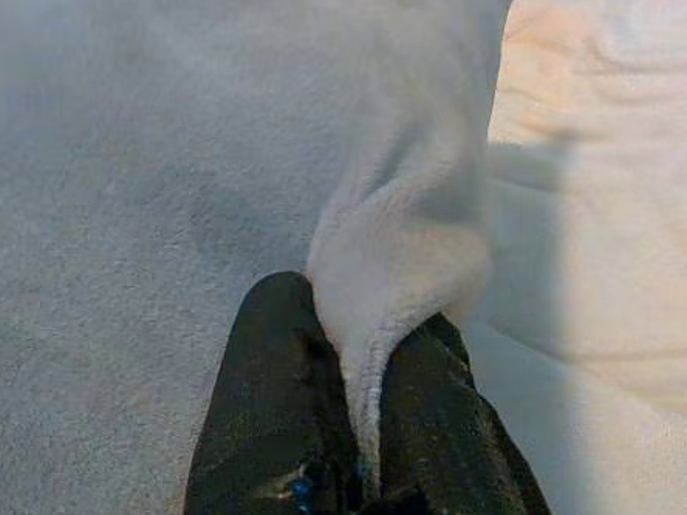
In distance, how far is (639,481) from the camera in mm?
216

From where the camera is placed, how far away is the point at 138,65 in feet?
0.42

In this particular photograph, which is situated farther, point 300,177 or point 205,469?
point 300,177

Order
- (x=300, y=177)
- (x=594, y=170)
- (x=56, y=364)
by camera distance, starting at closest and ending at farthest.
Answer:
(x=56, y=364)
(x=300, y=177)
(x=594, y=170)

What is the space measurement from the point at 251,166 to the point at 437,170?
3.3 centimetres

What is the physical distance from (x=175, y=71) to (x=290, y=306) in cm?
7.4

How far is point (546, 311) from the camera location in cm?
27.6

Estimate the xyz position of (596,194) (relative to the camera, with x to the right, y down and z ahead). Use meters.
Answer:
(0.122, -0.031, 0.318)

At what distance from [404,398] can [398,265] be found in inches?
0.89

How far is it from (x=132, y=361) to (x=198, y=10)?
0.309ft

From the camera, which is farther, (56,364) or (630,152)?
(630,152)

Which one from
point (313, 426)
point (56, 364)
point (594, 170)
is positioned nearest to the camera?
point (313, 426)

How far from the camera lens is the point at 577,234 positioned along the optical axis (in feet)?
0.99

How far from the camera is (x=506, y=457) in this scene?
0.06 meters

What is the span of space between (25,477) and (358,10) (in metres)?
0.13

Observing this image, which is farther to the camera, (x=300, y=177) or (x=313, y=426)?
(x=300, y=177)

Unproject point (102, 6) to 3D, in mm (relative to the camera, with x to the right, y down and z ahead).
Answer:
(-57, -60, 144)

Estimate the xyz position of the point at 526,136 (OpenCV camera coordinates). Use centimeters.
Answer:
(10.5, -7.0, 37.3)

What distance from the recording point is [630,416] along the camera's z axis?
23.2cm

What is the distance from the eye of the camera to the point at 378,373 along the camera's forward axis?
0.07m

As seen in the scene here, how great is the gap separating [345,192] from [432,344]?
44 millimetres

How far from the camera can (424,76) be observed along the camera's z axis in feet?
0.46

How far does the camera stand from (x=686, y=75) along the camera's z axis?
0.36 metres
